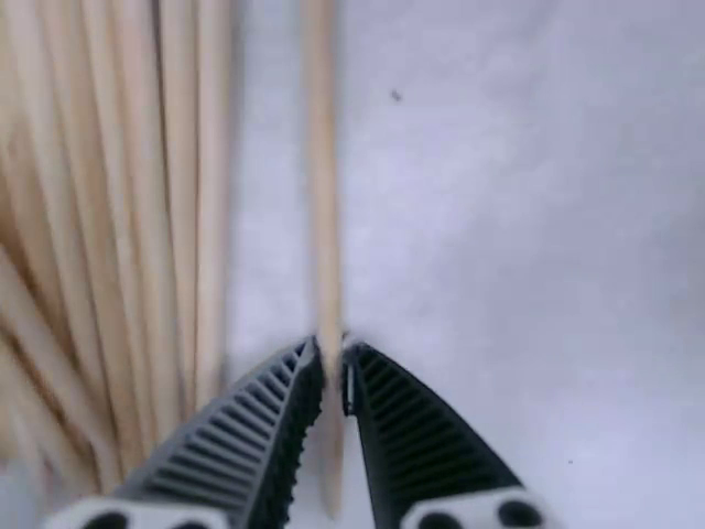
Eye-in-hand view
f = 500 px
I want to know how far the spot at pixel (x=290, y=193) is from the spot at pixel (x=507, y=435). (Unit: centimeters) 10.0 centimeters or so.
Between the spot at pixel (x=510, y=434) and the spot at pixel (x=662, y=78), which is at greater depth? The farther one is the spot at pixel (x=510, y=434).
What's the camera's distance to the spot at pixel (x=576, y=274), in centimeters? Around 12.3 centimeters.
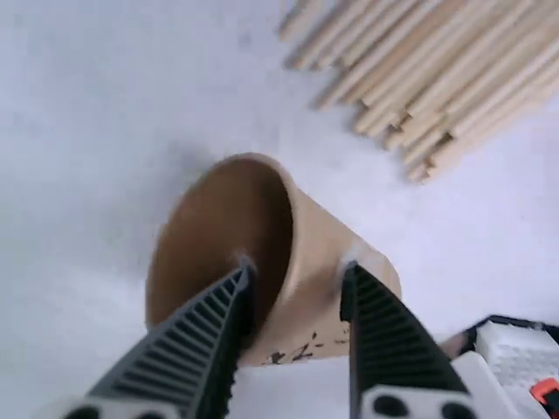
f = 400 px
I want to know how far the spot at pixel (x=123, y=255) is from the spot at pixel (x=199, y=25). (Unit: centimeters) 10.8 centimeters or so.
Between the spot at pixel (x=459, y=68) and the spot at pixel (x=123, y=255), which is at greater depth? The farther one is the spot at pixel (x=123, y=255).
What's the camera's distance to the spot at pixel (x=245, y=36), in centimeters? Around 14.0 centimeters.
